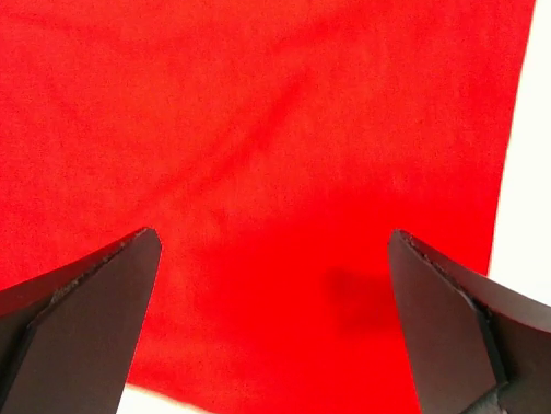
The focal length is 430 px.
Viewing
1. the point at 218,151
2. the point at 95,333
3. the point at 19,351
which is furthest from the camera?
the point at 218,151

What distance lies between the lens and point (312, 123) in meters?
0.274

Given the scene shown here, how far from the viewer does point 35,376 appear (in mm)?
81

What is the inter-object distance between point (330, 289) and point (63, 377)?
0.681 ft

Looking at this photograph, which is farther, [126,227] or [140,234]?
[126,227]

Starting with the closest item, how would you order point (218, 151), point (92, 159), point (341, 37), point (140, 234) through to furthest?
1. point (140, 234)
2. point (341, 37)
3. point (218, 151)
4. point (92, 159)

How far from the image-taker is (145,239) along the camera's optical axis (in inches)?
5.48

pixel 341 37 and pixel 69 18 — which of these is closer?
pixel 341 37

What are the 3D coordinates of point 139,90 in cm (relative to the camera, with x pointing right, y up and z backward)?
(-9.5, 8.1, -29.9)

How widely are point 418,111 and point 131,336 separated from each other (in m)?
0.206

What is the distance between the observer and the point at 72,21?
1.004 ft

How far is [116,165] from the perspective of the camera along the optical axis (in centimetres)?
31.0

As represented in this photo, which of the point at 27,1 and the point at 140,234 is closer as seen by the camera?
the point at 140,234

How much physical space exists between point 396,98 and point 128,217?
202mm

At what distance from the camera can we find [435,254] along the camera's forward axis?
11.7cm

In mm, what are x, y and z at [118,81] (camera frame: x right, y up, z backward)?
(-111, 89, -302)

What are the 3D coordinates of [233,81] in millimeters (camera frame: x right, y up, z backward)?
(-28, 83, -283)

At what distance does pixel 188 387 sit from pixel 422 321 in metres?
0.247

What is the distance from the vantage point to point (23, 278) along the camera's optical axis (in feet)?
1.119

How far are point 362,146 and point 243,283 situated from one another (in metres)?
0.122

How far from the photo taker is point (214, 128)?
11.39 inches

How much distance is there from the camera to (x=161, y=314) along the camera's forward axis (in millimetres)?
314

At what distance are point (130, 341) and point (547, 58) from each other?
25.9 cm
